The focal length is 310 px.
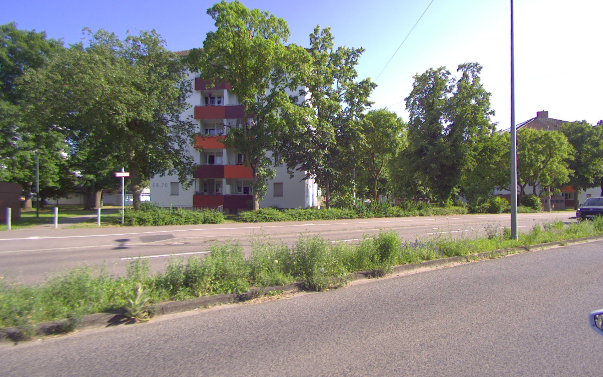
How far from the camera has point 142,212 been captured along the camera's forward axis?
51.7ft

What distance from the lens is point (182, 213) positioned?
1671 cm

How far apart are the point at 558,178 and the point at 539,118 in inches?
1290

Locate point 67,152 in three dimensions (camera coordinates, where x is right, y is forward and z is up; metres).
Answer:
(-33.22, 43.52, 5.13)

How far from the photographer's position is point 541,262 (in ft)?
23.7

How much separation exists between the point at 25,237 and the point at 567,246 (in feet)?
58.3

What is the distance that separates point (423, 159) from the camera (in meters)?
27.7

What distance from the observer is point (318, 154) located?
21.1m

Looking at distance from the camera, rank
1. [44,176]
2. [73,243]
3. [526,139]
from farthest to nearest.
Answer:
[44,176], [526,139], [73,243]

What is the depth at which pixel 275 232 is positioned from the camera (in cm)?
1371

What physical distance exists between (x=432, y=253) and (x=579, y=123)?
174ft

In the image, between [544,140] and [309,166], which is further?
[544,140]

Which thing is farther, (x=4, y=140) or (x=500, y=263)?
(x=4, y=140)

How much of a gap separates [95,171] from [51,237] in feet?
136

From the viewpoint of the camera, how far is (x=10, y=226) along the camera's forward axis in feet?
44.6

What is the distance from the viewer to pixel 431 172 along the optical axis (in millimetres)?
29732

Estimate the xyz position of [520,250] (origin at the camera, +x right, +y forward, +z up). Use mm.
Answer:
(5944, 8489, -1571)

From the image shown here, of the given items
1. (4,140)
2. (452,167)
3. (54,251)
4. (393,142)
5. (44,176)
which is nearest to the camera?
(54,251)

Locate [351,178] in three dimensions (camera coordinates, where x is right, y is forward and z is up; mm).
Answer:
(3764, 24528, 935)

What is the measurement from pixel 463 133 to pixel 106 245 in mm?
27934

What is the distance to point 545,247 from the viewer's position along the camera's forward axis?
9.04 m

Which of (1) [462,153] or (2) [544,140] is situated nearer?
(1) [462,153]

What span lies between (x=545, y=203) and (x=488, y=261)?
4326 centimetres
